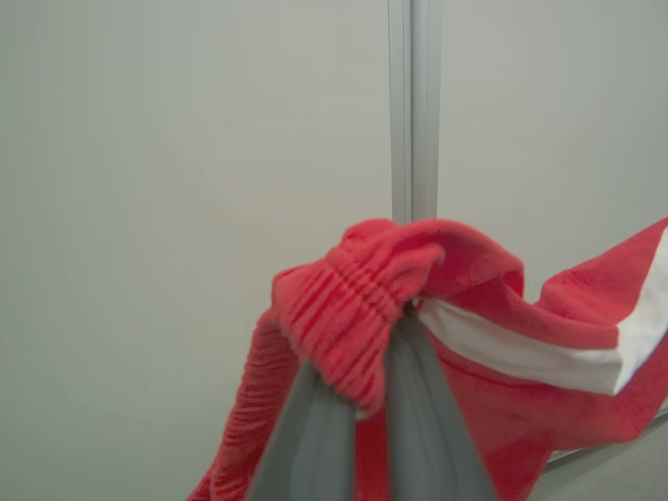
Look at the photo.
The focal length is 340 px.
Along the camera's viewing axis, the metal post seen at (413,104) is 39.7 centimetres out.
Taking depth into account, the surface at (5,98) and the metal post seen at (413,104) are 39.6 centimetres apart.
The real-world distance between the surface at (369,113) and the surface at (157,316) is approximately 32.2 centimetres.
As the crow flies, the surface at (534,277) to the surface at (6,323) is 65.2 centimetres.
Of the two, the surface at (460,193) and the surface at (5,98), the one nearest the camera is the surface at (5,98).
The surface at (430,85) lies at a distance from the surface at (460,193) of about 14.0 centimetres.
Looking through the camera, the surface at (369,113) is about 38.4 centimetres away.
